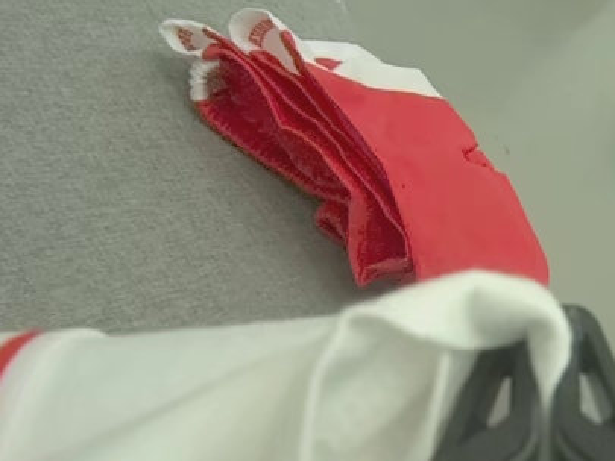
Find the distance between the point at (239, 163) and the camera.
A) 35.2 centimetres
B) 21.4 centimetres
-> A)
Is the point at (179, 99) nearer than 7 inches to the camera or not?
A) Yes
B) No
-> B)
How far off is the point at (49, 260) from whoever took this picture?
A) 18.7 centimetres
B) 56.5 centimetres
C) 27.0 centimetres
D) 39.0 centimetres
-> C)
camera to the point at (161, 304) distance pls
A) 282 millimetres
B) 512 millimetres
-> A)
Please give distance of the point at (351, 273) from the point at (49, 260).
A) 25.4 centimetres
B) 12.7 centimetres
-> B)
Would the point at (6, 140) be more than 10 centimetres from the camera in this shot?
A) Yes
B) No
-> A)
